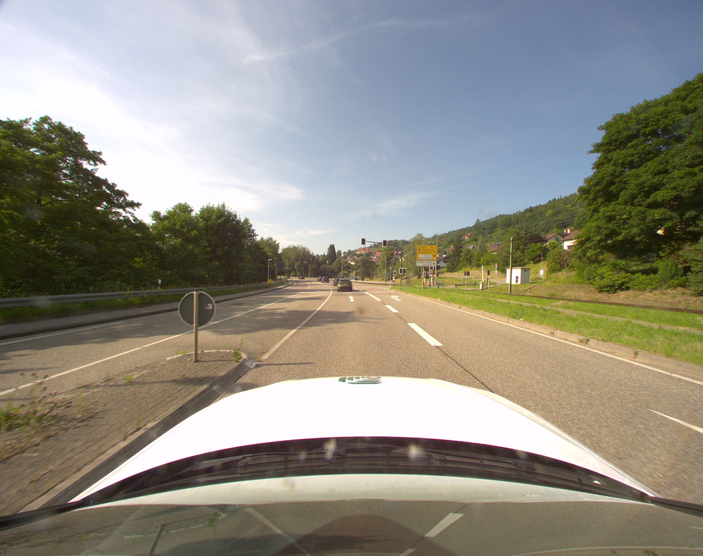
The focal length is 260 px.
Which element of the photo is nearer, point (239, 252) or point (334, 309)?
point (334, 309)

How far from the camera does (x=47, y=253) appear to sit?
14692 mm

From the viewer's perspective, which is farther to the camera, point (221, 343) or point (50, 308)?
point (50, 308)

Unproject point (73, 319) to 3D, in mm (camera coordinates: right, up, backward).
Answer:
(-10391, -1578, -9657)

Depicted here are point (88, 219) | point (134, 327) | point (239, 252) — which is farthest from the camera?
point (239, 252)

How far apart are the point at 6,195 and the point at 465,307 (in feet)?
67.2

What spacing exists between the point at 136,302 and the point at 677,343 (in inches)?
751

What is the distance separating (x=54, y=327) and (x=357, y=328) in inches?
381

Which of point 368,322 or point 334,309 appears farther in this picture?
point 334,309

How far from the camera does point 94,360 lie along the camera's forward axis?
16.5 ft

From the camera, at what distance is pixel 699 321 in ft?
25.8

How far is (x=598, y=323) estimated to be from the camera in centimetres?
706

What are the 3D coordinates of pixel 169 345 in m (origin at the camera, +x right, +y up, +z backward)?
(-4.37, -1.58, -6.15)

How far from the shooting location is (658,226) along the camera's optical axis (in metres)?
22.7

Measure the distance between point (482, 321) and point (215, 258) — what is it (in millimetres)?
29995

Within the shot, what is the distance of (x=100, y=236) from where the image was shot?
16.6 m

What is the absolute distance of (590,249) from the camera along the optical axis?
93.0 ft

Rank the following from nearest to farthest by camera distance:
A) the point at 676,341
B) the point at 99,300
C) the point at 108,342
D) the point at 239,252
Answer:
the point at 676,341 → the point at 108,342 → the point at 99,300 → the point at 239,252

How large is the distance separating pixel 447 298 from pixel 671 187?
67.7 feet

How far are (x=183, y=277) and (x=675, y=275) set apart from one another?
4219cm

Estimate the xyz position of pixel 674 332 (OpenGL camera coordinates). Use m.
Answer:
(7.52, -1.31, -6.21)

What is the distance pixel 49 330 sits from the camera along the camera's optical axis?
8249 millimetres

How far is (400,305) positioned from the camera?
14.4m
